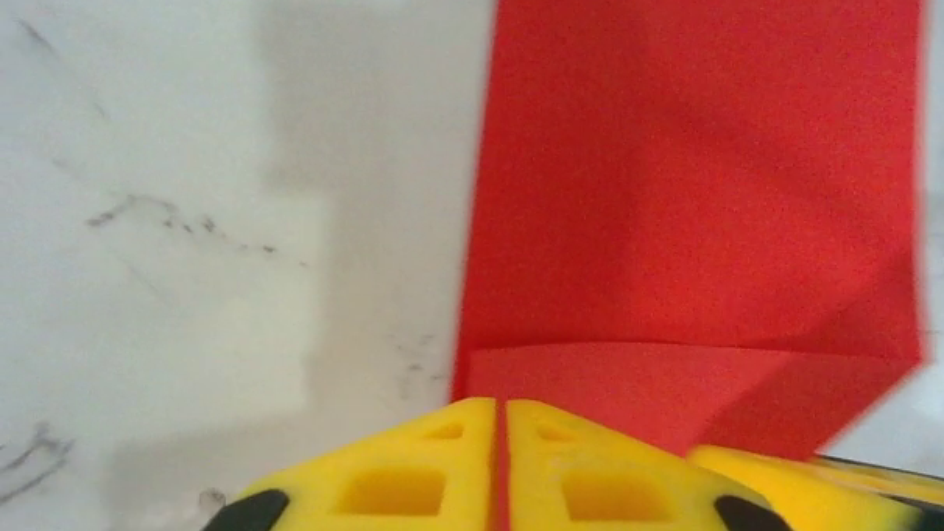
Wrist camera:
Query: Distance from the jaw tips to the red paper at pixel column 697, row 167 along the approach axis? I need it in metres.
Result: 0.063 metres forward.
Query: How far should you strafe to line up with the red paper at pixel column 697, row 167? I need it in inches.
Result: For the red paper at pixel column 697, row 167: 1.7 inches right.
